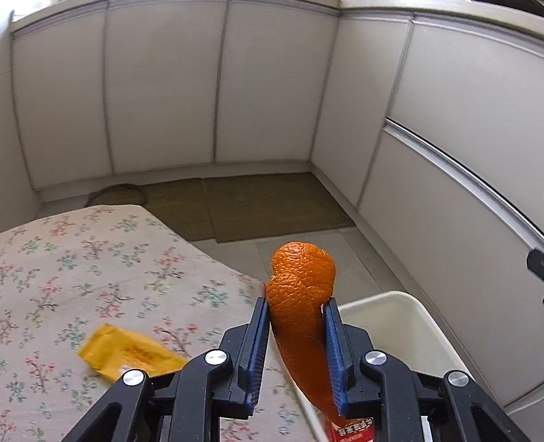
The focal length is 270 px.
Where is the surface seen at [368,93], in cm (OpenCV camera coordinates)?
(28.0, -39.1, 72.2)

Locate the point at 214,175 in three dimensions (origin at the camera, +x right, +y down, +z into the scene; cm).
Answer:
(-23.1, -18.3, 107.8)

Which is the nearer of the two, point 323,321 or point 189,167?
point 323,321

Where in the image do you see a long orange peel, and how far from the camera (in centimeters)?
(299, 304), 10.5 centimeters

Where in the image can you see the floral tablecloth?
[55, 286]

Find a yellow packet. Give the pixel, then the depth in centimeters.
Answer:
(132, 355), 24.8 centimeters

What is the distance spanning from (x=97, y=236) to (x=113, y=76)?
63.2 cm

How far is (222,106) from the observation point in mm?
899

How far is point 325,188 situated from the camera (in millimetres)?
1123

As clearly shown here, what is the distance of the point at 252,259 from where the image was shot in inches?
30.24

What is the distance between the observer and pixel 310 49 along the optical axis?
84.1 centimetres

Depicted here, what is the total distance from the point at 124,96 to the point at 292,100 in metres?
0.608

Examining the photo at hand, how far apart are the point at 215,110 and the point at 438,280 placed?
0.873m

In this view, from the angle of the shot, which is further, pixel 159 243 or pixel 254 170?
pixel 254 170

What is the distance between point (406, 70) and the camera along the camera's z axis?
560 millimetres

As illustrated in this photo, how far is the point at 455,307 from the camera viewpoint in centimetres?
49.2

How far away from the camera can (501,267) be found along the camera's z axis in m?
0.378

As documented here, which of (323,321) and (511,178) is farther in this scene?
(511,178)

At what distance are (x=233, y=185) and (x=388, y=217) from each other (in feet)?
1.976

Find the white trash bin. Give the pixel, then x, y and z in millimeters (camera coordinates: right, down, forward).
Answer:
(408, 331), at (211, 172, 362)

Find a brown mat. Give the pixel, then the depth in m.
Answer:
(252, 205), 0.973 m

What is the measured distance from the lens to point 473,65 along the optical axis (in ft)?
1.225
